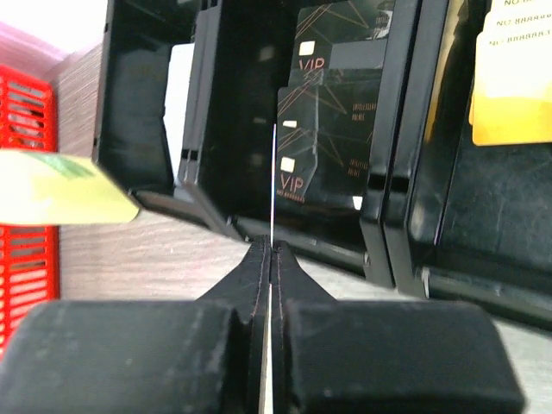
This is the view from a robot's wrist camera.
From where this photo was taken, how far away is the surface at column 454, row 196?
Looks like 7.3in.

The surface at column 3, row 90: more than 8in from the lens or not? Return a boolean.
True

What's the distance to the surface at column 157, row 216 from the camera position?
Roughly 13.7in from the viewpoint.

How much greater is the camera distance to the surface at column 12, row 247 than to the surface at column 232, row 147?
That's about 8.6in.

